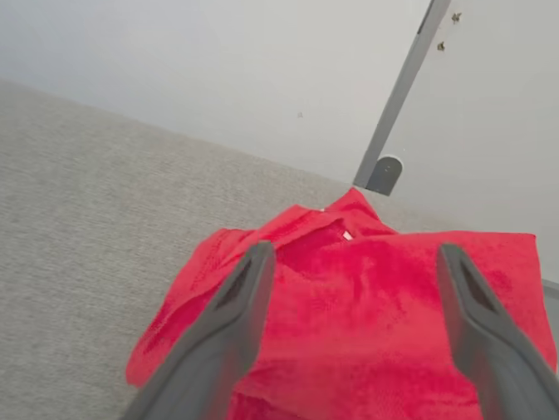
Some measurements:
- nearer the camera? pixel (x=527, y=356) or the garment seen at (x=358, y=333)
- pixel (x=527, y=356)
- What's the distance to pixel (x=463, y=174) from the camera position? In inches, please.
- about 24.8 inches
- Pixel (x=42, y=259) and pixel (x=301, y=66): how much farther off is the second one? In inches, please.
- about 9.9 inches
- Which one is closer up, pixel (x=11, y=142) or pixel (x=119, y=277)?
- pixel (x=119, y=277)
